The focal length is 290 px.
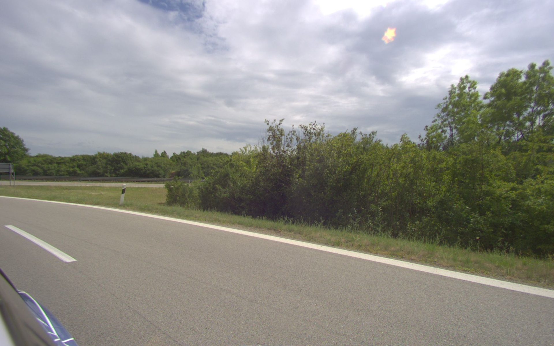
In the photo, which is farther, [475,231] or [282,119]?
[282,119]

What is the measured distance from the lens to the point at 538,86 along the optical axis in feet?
41.8

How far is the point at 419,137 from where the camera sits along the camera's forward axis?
640 inches

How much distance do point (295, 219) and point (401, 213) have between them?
453cm

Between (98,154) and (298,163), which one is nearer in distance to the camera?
(298,163)

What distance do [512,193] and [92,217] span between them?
13.5 m

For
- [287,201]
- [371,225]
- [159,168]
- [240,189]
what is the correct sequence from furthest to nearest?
[159,168] → [240,189] → [287,201] → [371,225]

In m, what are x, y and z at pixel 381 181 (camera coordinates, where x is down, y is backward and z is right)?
(0.38, -12.08, 4.54)

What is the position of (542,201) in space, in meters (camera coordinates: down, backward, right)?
(0.81, -8.09, 7.59)

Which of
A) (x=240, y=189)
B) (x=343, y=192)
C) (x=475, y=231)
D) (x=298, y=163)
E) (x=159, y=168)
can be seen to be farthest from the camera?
(x=159, y=168)

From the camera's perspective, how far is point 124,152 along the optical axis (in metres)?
71.7

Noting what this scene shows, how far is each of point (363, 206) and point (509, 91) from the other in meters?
8.65

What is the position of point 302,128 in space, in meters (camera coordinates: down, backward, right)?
(-2.04, -13.79, 1.41)

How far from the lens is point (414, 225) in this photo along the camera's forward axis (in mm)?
11332

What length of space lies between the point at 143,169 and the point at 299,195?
6299cm

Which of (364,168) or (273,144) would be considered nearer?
(364,168)

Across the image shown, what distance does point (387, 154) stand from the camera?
11.2 metres

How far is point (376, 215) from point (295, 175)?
3.98m

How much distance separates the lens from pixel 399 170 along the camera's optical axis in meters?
13.5

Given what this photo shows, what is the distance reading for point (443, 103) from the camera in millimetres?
17211

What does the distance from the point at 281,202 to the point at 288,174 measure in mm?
1346

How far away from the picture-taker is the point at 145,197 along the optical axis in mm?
28951

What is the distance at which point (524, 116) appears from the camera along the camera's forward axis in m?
14.1
